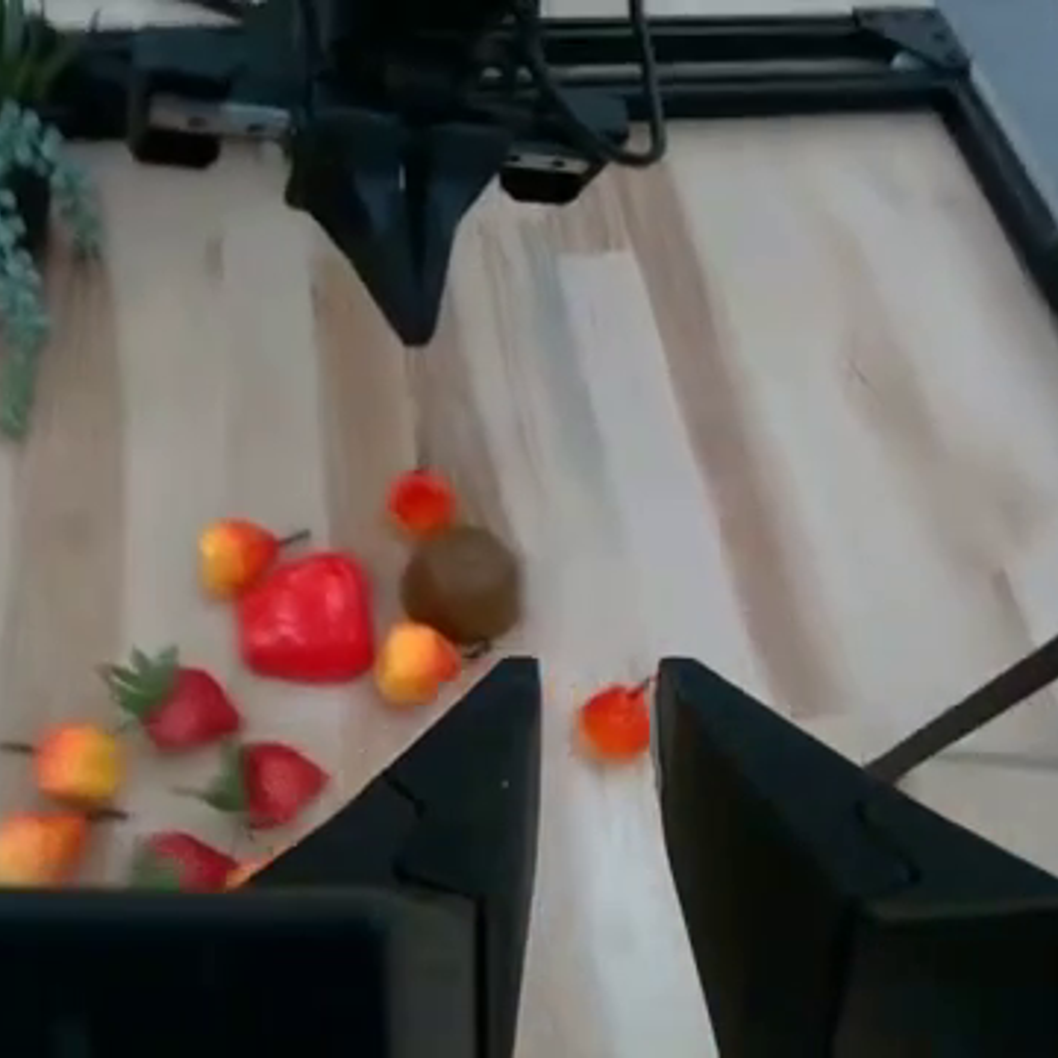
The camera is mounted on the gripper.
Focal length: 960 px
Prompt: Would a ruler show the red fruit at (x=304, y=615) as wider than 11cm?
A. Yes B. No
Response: B

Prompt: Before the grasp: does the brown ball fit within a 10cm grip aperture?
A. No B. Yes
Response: B

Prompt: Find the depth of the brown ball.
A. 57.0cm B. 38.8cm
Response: B

